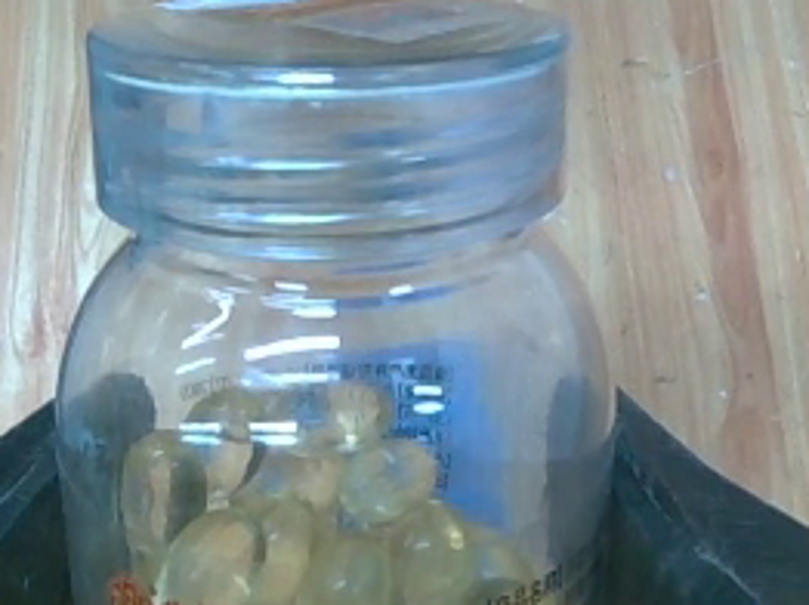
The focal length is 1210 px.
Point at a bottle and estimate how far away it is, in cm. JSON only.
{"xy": [335, 390], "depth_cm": 8.7}
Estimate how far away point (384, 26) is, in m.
0.09
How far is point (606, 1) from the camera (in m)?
0.39
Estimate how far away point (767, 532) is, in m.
0.09
